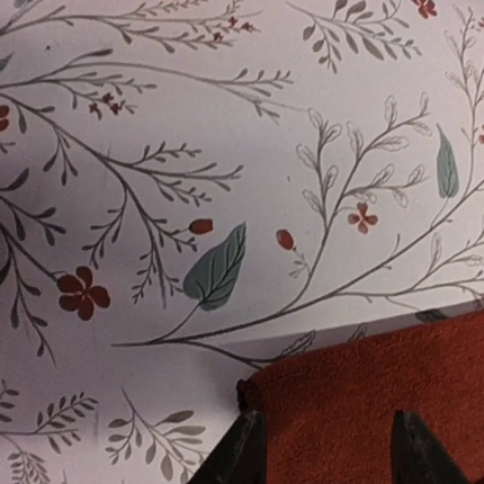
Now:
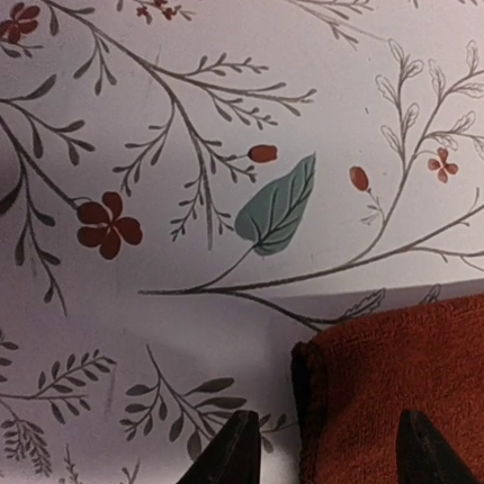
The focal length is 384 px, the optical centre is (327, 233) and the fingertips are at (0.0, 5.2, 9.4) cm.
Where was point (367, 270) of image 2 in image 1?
[298, 316]
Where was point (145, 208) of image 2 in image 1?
[110, 278]
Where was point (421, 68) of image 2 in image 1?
[339, 131]
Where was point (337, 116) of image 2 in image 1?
[262, 187]
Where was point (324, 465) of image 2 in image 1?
[274, 480]
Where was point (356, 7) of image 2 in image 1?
[277, 82]
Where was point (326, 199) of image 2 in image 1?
[257, 260]
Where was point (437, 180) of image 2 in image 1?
[357, 232]
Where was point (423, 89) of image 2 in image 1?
[342, 151]
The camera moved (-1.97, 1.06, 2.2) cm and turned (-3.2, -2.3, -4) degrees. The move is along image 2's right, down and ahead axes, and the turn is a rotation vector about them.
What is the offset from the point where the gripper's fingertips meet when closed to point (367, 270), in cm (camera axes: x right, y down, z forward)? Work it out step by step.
Match in image 1: (298, 316)
Lens distortion: small
Corrected for the turn = (298, 316) rotated by (3.2, 2.3, 4) degrees = (309, 292)
Parallax in x = 309 - 367 = -58 px
Pixels from centre = 309 - 327 = -18 px
Depth = (focal length · move right - pixels from centre · move ahead) / parallax = (384 · (-1.97) - (-18) · 2.2) / (-58) = (-756.48 - (-39.6)) / (-58) = -716.88 / (-58) = 12.4 cm
Right of the camera = (x - centre x) · depth / focal length = (367 - 327) · 12.4 / 384 = 1.3 cm
Down from the camera = (y - centre y) · depth / focal length = (270 - 233) · 12.4 / 384 = 1.2 cm
From the fingertips = (right, down, depth) - fingertips = (1.3, 1.2, 12.4) - (0.0, 5.2, 9.4) = (1.3, -4.0, 3.0) cm
Between the fingers? no
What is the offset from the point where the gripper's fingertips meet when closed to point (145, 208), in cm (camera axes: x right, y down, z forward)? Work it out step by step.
Match in image 1: (110, 278)
Lens distortion: too large to triangulate
Depth ≈ 9.8 cm
Right of the camera ≈ -5.0 cm
Down from the camera ≈ -0.7 cm
From the fingertips = (right, down, depth) - fingertips = (-5.0, -0.7, 9.8) - (0.0, 5.2, 9.4) = (-5.0, -5.9, 0.4) cm
Between the fingers? no
